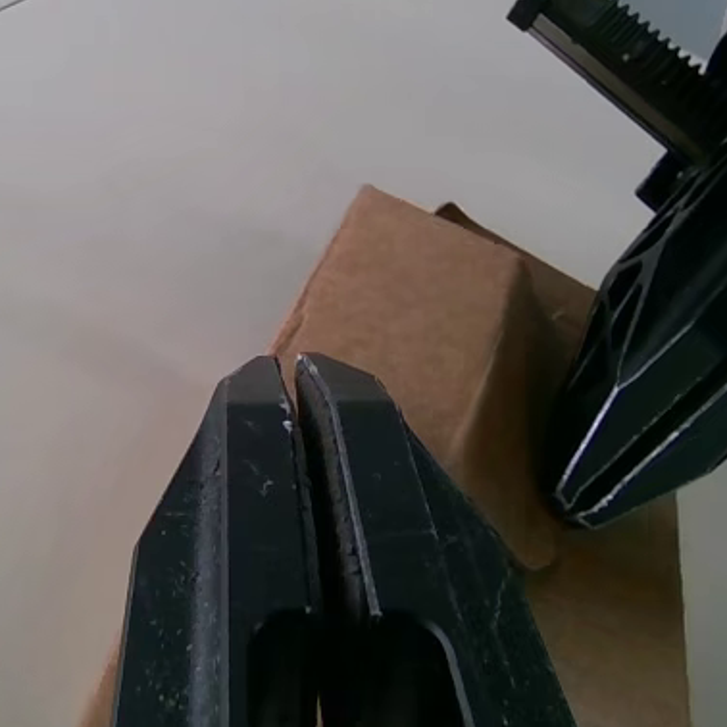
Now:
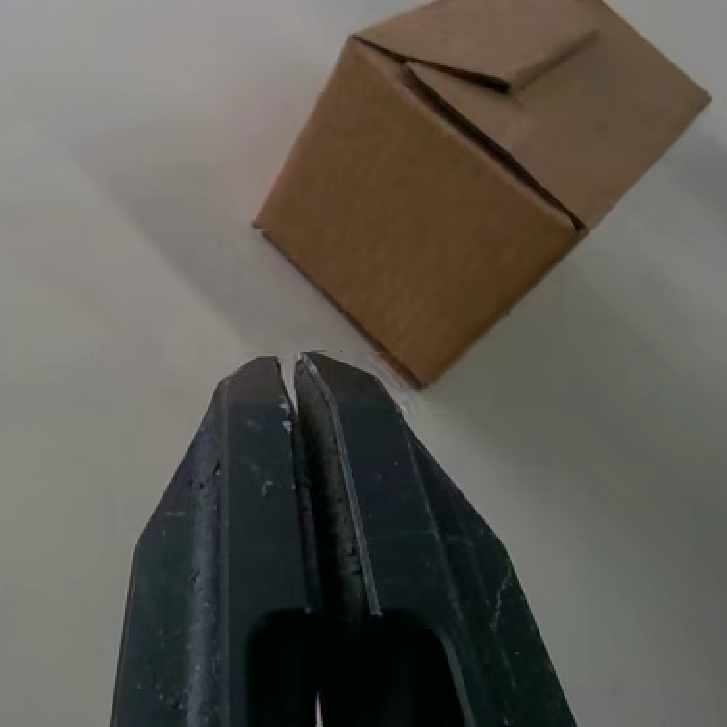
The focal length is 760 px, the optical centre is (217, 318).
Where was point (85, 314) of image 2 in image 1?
out of view
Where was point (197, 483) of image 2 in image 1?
on the gripper
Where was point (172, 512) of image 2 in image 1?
on the gripper
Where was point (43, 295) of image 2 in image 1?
out of view
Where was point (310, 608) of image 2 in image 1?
on the gripper
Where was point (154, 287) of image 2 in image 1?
out of view
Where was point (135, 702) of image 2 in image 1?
on the gripper
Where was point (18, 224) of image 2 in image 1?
out of view
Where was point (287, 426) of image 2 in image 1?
on the gripper
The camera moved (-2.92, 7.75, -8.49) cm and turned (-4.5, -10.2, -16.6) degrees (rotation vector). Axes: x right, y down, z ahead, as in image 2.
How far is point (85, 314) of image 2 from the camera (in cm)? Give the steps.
In image 1: out of view, so can't triangulate
Estimated depth ≈ 16.7 cm
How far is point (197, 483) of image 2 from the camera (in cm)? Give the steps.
In image 1: it moves with the camera, so can't triangulate
Estimated depth ≈ 7.0 cm
